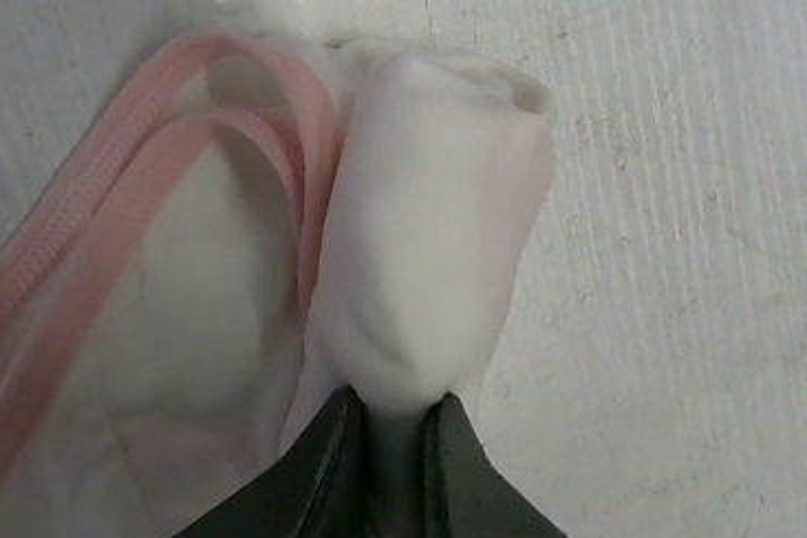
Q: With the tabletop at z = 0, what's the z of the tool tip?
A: Approx. 1.7 centimeters
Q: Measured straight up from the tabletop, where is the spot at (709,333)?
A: Approx. 0.0 centimeters
